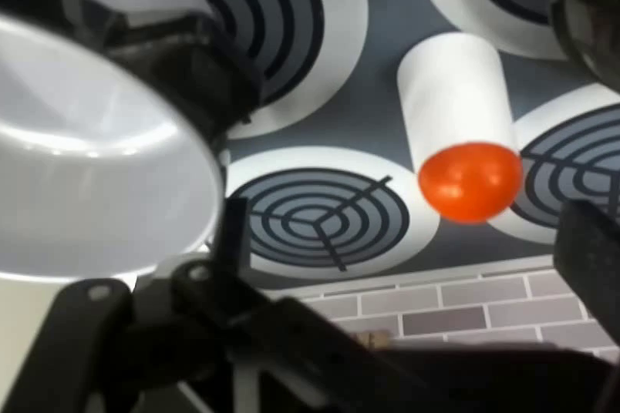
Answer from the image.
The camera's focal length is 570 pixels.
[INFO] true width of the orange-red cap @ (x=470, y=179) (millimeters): 29
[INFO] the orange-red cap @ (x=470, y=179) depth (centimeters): 16
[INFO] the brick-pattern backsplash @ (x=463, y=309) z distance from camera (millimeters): 297
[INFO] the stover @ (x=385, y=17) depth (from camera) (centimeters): 18
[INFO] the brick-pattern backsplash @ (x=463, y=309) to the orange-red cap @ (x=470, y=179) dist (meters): 0.16
